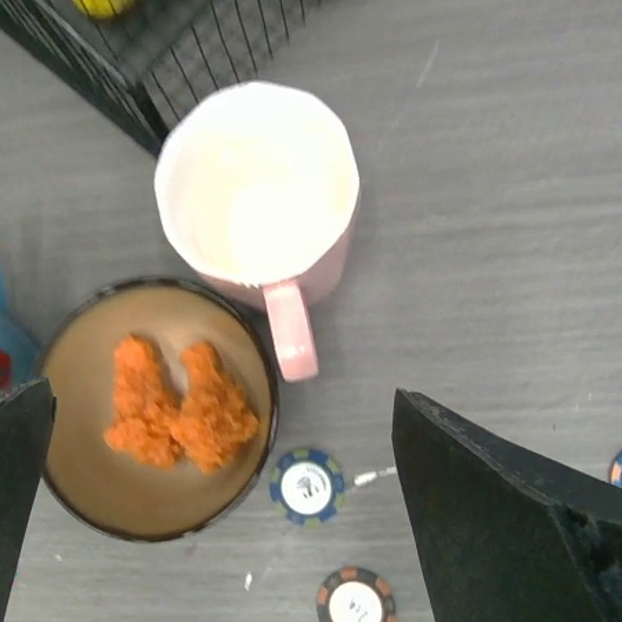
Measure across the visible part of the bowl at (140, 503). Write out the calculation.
Physical span ≈ 12.3 cm
Opposite edges: (158, 278), (158, 541)
Span in the image = 541 - 278 = 263 px
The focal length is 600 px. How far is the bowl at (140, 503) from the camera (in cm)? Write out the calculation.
Depth = focal length · physical span / span in the image = 600 · 12.3 / 263 = 28.1 cm
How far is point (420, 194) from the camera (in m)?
0.34
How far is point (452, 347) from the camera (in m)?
0.32
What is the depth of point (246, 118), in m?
0.25
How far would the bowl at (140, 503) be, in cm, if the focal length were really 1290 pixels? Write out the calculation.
Depth = focal length · physical span / span in the image = 1290 · 12.3 / 263 = 60.3 cm
